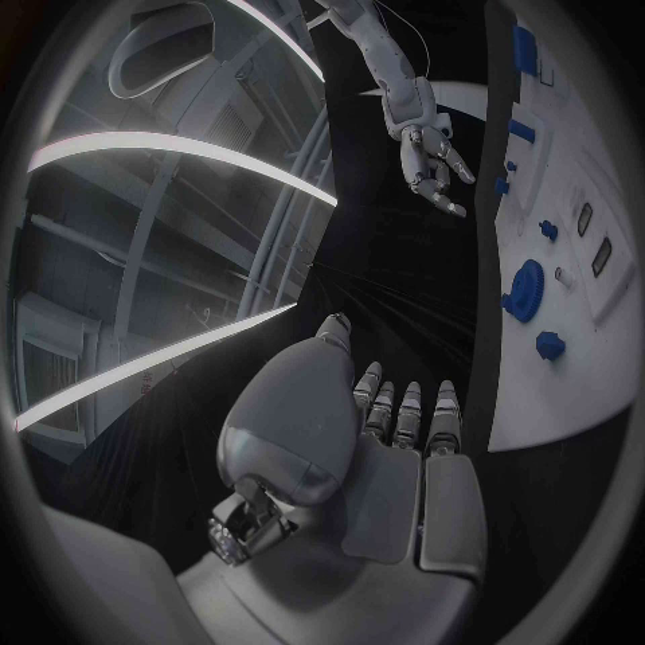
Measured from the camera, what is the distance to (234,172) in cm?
187.9

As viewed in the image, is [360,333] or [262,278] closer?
[360,333]

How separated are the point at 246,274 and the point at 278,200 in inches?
39.73

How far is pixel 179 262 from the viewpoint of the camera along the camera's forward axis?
5.343ft

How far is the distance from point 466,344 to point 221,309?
2.566m

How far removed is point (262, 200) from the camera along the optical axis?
2.368 metres

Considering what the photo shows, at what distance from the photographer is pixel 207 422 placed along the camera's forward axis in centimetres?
60.2

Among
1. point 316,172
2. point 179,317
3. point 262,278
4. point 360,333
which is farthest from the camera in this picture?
point 316,172

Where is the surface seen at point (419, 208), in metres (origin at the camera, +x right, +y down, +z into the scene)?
(0.692, -0.676, 1.165)

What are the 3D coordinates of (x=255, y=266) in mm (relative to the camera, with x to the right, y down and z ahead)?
(-926, -597, 2301)

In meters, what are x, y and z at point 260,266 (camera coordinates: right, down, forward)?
(-0.887, -0.606, 2.349)

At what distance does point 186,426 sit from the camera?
556 mm

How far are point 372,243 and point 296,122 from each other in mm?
2649

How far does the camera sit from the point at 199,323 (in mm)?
2059

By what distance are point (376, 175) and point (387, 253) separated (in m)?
0.511

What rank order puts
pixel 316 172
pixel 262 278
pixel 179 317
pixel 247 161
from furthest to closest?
pixel 316 172 → pixel 262 278 → pixel 179 317 → pixel 247 161

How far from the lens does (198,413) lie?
0.617m

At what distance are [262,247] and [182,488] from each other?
2361 millimetres

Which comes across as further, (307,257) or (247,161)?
(307,257)

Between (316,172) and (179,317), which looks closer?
(179,317)

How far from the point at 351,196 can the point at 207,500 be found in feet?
6.089

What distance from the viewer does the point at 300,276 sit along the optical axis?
3.116 metres

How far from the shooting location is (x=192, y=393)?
26.61 inches
